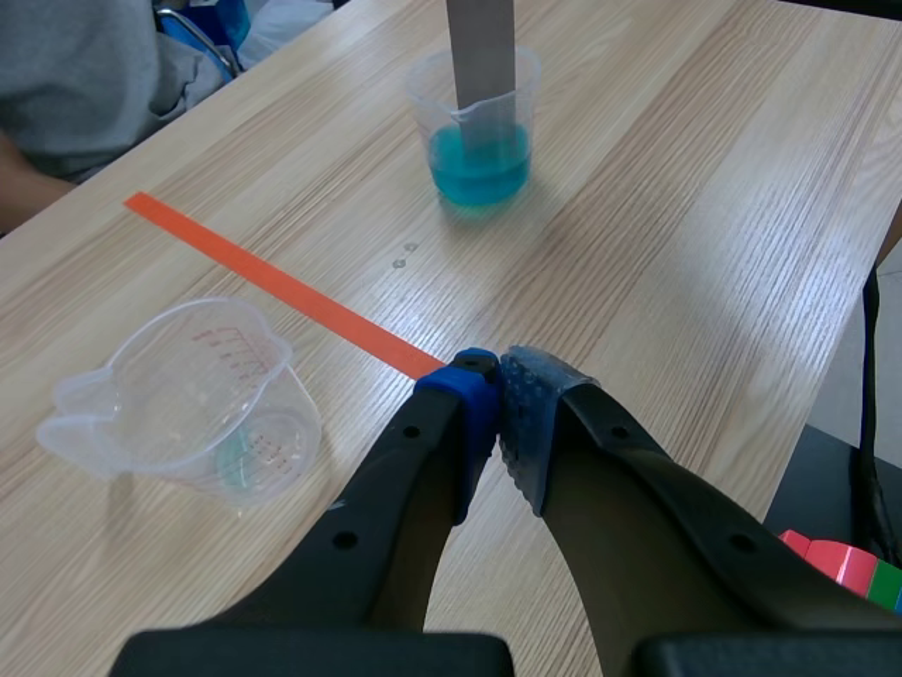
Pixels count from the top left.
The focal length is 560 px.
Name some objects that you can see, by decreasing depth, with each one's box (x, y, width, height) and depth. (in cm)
- clear plastic measuring cup: [406, 47, 134, 158], 37.9 cm
- orange tape strip: [124, 193, 320, 186], 35.5 cm
- clear plastic measuring cup: [37, 298, 284, 207], 32.1 cm

